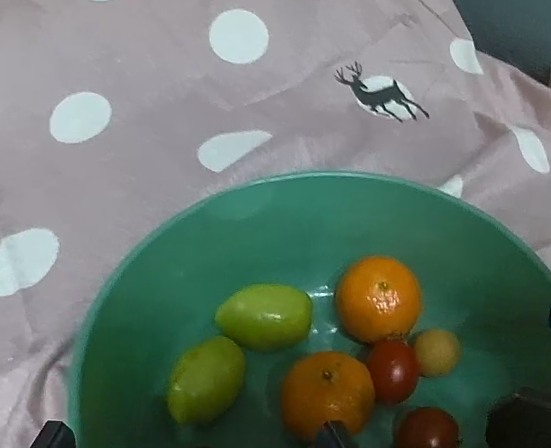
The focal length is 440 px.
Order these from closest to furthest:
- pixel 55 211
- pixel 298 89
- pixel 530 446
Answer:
pixel 530 446 < pixel 55 211 < pixel 298 89

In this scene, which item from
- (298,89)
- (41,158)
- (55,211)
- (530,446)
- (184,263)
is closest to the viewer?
(530,446)

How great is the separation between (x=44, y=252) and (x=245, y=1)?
1.203 feet

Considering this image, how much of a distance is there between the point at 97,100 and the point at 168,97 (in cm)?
7.7

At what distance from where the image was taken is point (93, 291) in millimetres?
267

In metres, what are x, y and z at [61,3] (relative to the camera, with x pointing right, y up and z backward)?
(-0.237, 0.280, -0.434)

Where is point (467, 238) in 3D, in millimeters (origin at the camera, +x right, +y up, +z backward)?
(96, -3, -204)

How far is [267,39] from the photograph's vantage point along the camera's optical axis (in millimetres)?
479

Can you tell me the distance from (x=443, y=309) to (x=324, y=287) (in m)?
0.069

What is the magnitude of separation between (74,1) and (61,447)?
0.517 m

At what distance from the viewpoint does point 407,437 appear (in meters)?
0.172

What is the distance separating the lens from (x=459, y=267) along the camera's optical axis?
21.3 cm

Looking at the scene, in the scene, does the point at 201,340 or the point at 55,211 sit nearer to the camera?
the point at 201,340

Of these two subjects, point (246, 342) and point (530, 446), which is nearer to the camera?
point (530, 446)

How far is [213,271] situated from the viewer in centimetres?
22.0

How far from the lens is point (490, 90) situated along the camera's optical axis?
50.2 cm

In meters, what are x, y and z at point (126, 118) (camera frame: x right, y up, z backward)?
(-0.150, 0.115, -0.430)

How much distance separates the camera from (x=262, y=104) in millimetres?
450

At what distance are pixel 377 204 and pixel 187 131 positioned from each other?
243 mm

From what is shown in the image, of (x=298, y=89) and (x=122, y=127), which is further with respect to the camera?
(x=298, y=89)

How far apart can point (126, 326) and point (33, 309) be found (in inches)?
4.94

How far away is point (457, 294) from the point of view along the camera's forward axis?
0.718 feet

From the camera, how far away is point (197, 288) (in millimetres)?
215
